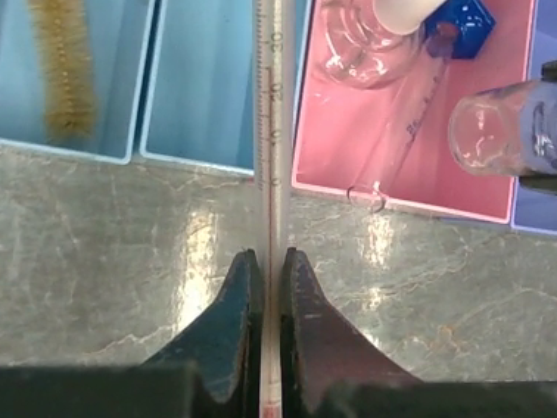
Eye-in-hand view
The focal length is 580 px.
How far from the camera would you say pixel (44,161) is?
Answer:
12.0 in
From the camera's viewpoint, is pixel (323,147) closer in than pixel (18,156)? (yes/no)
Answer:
no
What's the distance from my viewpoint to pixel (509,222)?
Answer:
13.7 in
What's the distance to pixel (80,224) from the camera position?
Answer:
12.4 in
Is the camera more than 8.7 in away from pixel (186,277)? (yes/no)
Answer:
yes
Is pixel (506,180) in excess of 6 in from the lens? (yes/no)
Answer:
yes
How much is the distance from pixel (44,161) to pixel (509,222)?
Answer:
10.6 in
